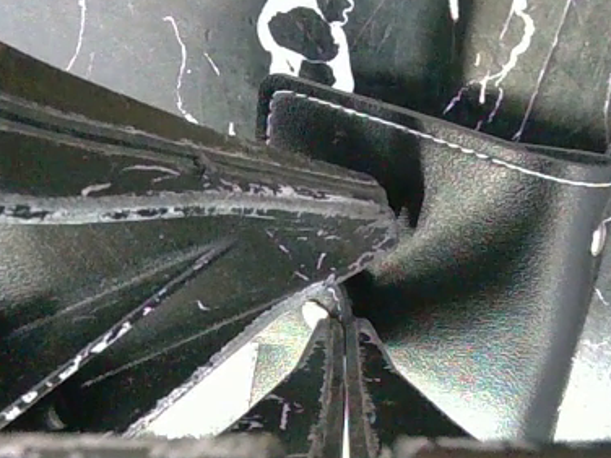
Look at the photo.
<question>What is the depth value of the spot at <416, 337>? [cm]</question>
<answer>14.8 cm</answer>
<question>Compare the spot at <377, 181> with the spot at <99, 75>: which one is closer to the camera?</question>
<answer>the spot at <377, 181></answer>
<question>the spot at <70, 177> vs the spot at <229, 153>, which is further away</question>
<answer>the spot at <229, 153></answer>
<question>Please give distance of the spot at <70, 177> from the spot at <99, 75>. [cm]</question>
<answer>10.1 cm</answer>
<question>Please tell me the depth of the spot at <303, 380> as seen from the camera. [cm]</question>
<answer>10.2 cm</answer>
